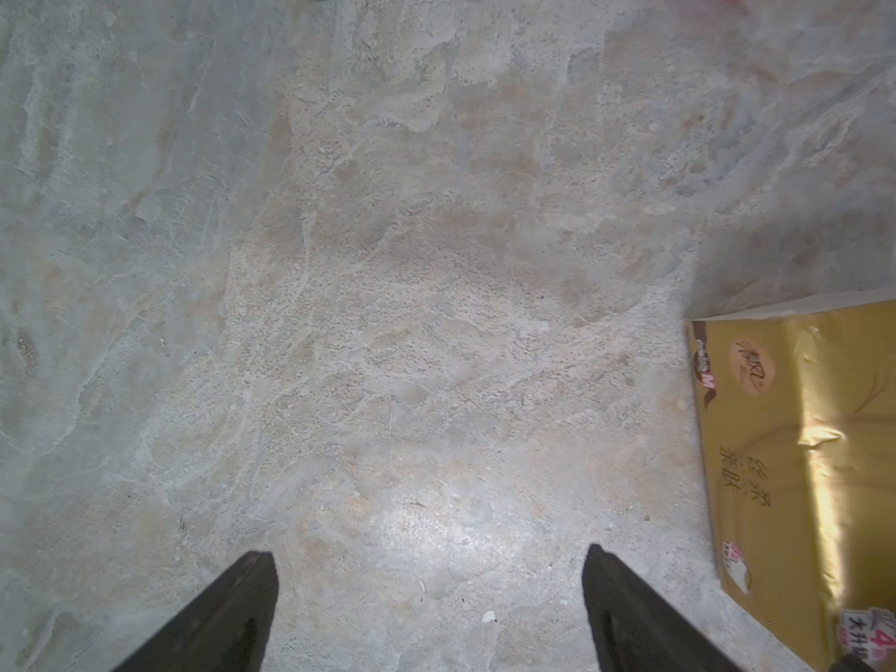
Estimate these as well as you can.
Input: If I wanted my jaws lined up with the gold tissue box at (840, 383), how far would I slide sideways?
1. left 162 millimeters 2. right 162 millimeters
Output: 2
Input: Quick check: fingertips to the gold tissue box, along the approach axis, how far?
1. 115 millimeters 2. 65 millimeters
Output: 2
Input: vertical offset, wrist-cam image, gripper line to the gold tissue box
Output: Up 9 millimeters.
